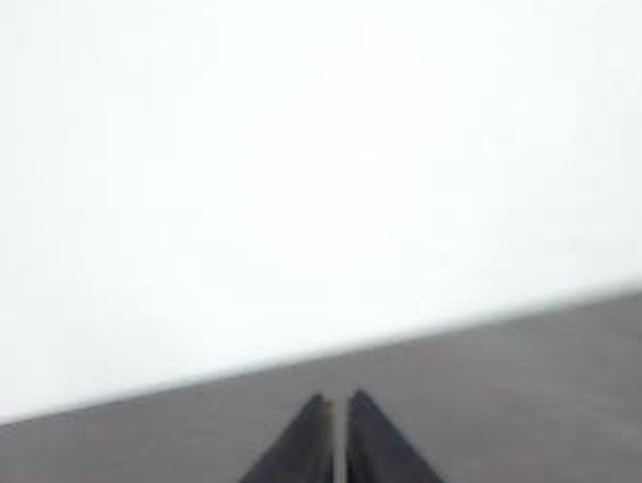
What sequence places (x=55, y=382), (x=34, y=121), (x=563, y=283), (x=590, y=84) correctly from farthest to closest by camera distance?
1. (x=563, y=283)
2. (x=590, y=84)
3. (x=55, y=382)
4. (x=34, y=121)

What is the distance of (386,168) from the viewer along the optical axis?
764 mm

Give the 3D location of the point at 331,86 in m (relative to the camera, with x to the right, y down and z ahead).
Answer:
(0.009, -0.128, 0.726)

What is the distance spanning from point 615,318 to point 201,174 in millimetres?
424

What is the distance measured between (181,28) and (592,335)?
0.461 m

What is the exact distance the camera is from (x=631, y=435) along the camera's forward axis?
66.6 cm

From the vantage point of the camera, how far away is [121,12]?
66.2 cm

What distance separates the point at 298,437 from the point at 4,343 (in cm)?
65.1

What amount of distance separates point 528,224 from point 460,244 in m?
0.070

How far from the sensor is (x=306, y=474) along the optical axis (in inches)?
3.87

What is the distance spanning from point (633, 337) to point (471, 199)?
19.6 cm

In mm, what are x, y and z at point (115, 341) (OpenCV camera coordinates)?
(-169, 82, 736)

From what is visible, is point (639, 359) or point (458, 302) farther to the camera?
point (458, 302)

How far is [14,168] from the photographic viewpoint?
670mm

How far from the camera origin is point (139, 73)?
0.677m

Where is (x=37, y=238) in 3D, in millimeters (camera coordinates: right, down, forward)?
(-219, -3, 690)

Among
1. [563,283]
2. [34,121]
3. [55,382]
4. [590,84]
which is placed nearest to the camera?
[34,121]

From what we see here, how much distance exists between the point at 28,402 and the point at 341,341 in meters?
0.269

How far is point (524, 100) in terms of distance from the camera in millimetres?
783

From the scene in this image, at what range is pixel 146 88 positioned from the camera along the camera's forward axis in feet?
2.239

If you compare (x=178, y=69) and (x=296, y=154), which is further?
(x=296, y=154)

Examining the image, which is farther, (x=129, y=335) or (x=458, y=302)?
(x=458, y=302)

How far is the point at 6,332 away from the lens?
705mm
